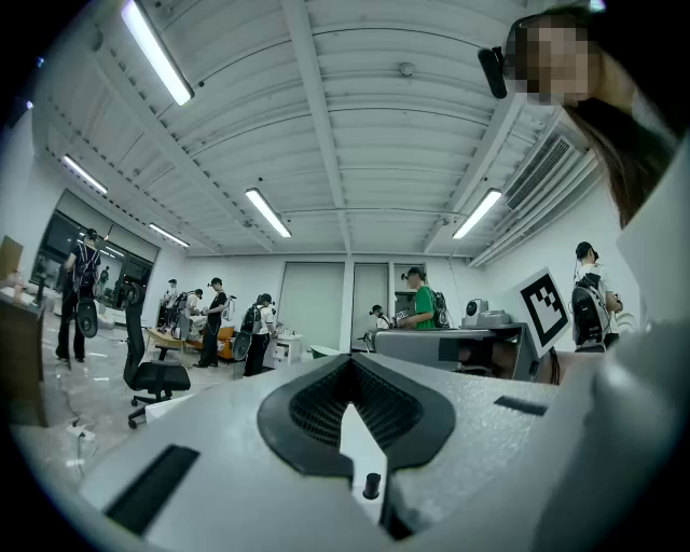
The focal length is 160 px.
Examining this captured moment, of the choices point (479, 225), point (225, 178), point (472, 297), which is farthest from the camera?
point (472, 297)

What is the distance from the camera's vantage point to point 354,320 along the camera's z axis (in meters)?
3.59

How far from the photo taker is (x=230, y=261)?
4.23m

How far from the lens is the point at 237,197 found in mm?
2322

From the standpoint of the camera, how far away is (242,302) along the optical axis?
3.81 meters

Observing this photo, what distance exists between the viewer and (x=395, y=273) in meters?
3.82

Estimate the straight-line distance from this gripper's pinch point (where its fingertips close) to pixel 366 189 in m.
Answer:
2.47

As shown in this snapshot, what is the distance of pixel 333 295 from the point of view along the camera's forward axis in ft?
12.40

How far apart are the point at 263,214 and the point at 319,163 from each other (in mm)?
1148

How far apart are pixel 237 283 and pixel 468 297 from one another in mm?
5963

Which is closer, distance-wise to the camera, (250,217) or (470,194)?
(470,194)

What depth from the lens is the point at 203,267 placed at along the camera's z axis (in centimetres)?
423.8

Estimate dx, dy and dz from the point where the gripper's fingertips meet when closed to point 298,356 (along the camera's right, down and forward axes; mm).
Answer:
(-1064, 1666, 3031)

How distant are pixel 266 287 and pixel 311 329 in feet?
5.22

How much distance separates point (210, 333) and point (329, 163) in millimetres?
3341

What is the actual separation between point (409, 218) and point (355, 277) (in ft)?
6.04

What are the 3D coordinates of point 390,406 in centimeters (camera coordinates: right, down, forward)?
(2.7, 8.3, 8.3)

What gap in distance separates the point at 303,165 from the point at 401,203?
61.70 inches

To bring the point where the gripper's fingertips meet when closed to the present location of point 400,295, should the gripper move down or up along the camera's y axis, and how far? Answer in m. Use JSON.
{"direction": "down", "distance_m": 0.432}

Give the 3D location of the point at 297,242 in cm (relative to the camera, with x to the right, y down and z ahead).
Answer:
(-125.1, -81.4, 383.2)

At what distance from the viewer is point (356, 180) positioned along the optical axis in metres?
2.06

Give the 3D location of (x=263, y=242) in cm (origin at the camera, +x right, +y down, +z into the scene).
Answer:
(-196.6, -77.3, 349.0)

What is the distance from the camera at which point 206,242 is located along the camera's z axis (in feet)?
12.06

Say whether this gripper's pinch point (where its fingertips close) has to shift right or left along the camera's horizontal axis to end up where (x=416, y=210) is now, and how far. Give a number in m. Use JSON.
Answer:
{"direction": "right", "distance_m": 0.992}

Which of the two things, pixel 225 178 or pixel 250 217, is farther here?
pixel 250 217

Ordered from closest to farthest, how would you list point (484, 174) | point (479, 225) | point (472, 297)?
point (484, 174)
point (479, 225)
point (472, 297)

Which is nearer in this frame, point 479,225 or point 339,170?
point 339,170
